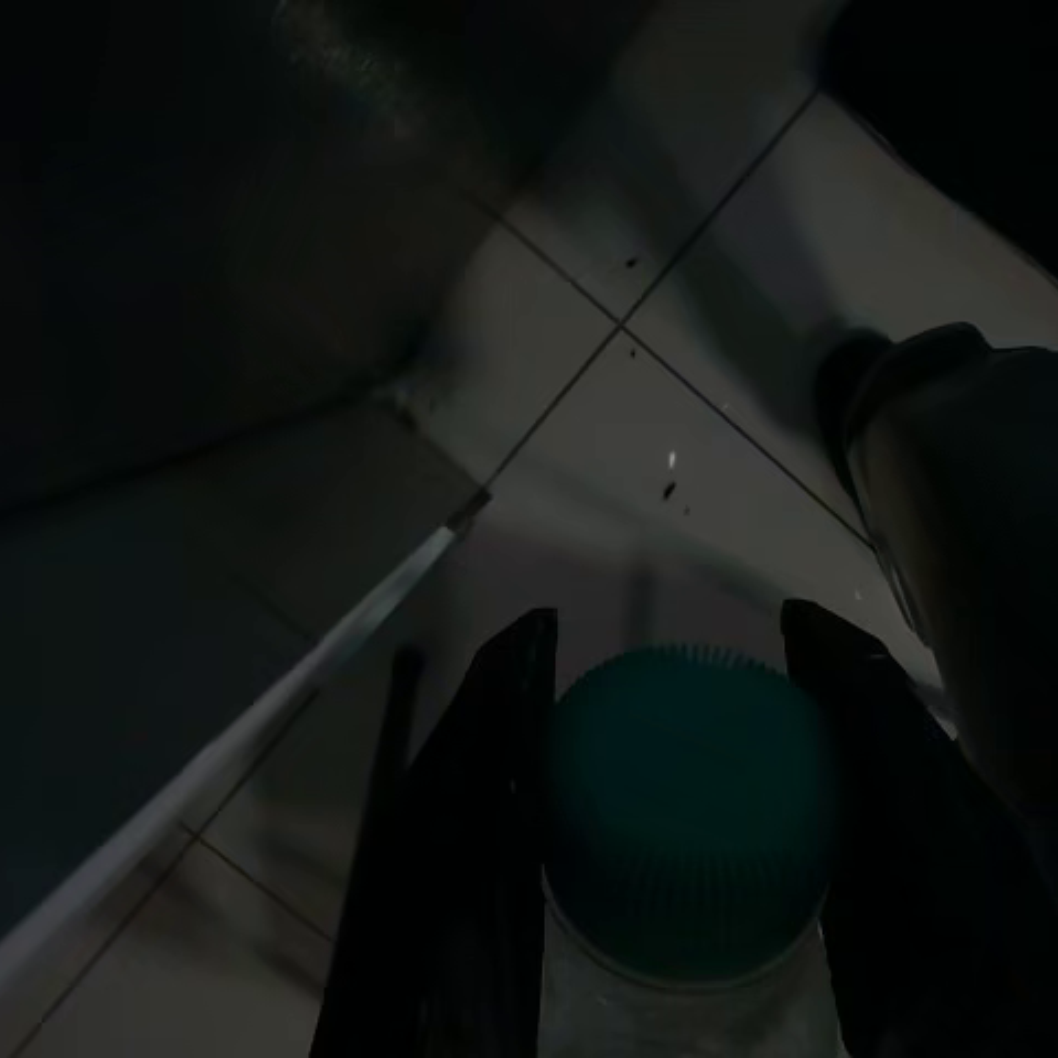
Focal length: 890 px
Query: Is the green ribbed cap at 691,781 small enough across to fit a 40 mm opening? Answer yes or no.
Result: yes
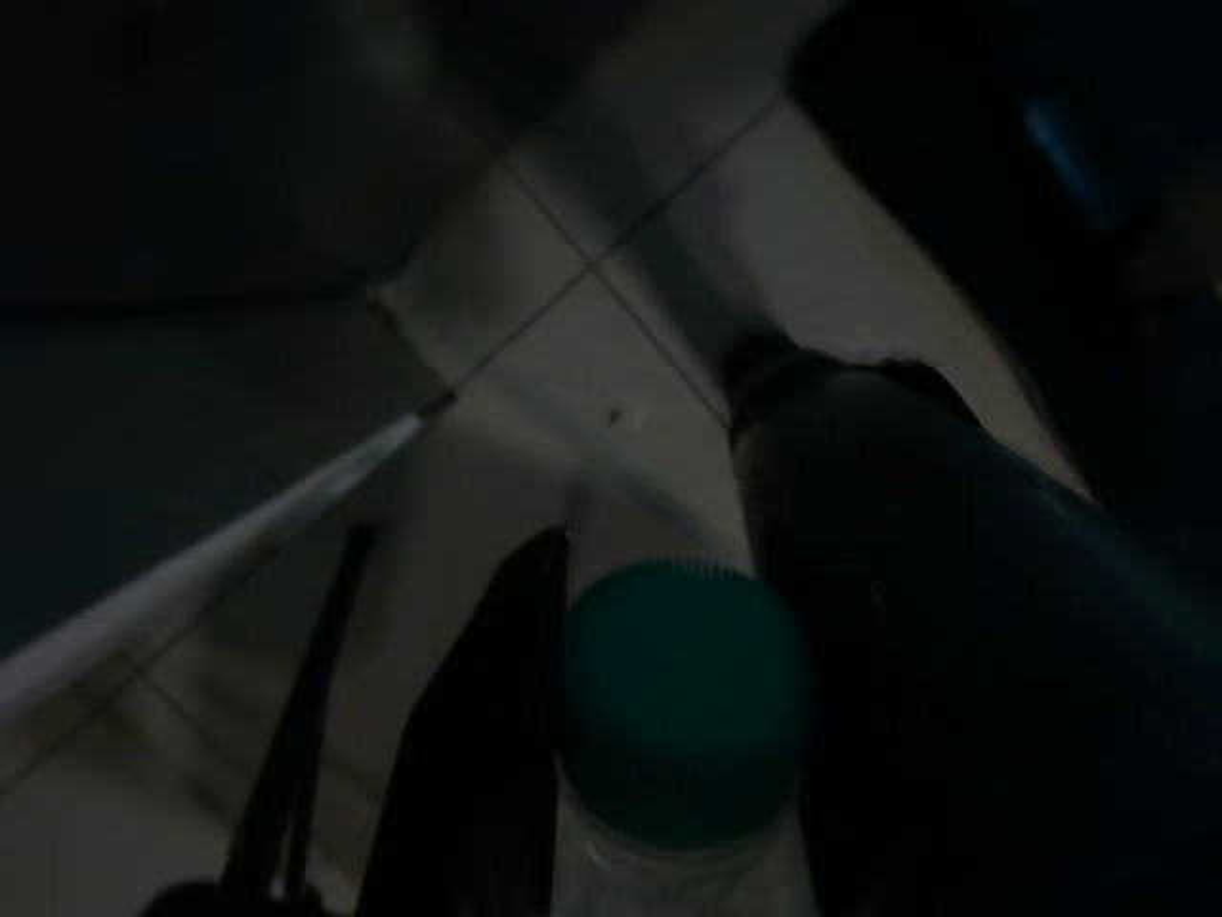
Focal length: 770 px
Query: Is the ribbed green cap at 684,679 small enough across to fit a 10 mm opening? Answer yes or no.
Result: no
